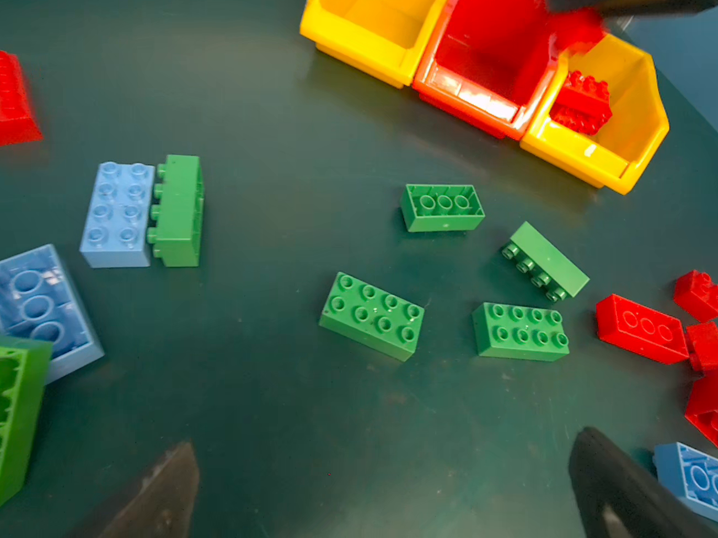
Input: If the arm picks up the green lego at pixel x=518, y=332 and sets it down on the green brick at pixel x=363, y=313, is its sideways motion in the image leftward?
Output: Yes
Input: When the green brick at pixel x=363, y=313 is pulled away from the green lego at pixel x=518, y=332, which side of the green brick at pixel x=363, y=313 goes first, left or right?
Output: Left
Input: If we cropped this photo down to only its left half, would the blue brick at pixel x=32, y=297 still be in it?
Output: Yes
Input: Suppose a fan blew on the blue brick at pixel x=32, y=297 from the side that faces away from the centre of the picture. Which way would it get pushed, left or right?
Output: Right
